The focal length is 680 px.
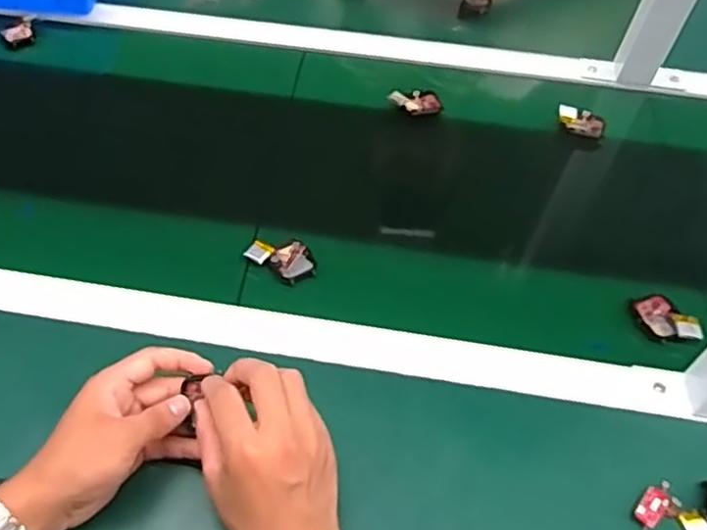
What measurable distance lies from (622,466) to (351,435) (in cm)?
19.6

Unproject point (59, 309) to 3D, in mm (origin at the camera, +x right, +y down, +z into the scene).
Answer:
(-252, 38, 557)

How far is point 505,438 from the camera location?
0.525 metres

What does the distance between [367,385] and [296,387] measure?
11.9cm

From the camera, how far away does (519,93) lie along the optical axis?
4.228 ft

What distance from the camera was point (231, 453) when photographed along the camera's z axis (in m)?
0.391

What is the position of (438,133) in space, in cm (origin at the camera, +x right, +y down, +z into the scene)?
(13.4, -21.4, 115.1)

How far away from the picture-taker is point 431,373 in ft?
1.813

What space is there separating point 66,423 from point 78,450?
25mm

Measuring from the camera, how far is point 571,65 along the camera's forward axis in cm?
83.6

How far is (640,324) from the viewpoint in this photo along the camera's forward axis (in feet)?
1.993

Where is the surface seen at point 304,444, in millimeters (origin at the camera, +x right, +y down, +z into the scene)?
(-31, 109, 409)

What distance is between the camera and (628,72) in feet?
2.659

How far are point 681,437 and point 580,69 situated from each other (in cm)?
46.2

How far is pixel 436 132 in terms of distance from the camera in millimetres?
1152

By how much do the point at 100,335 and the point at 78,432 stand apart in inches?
5.60

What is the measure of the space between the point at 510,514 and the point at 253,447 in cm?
20.6

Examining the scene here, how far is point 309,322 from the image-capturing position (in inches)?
22.44
